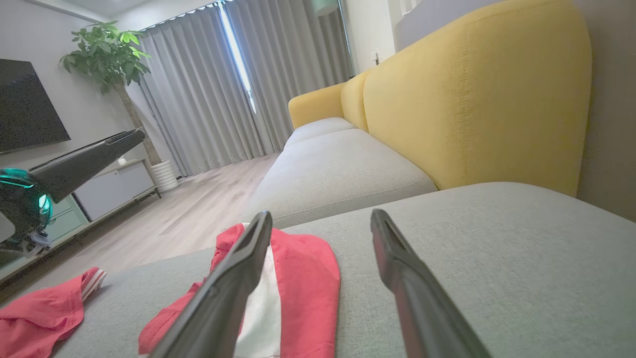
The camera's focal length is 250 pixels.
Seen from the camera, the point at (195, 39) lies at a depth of 319 cm.
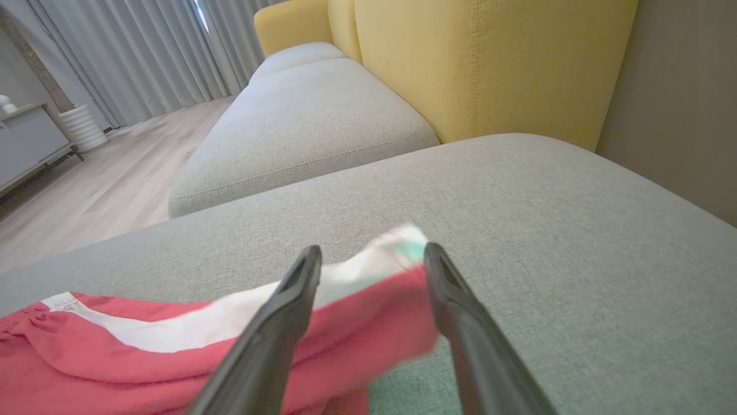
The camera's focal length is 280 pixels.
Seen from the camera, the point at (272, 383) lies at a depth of 7 cm.
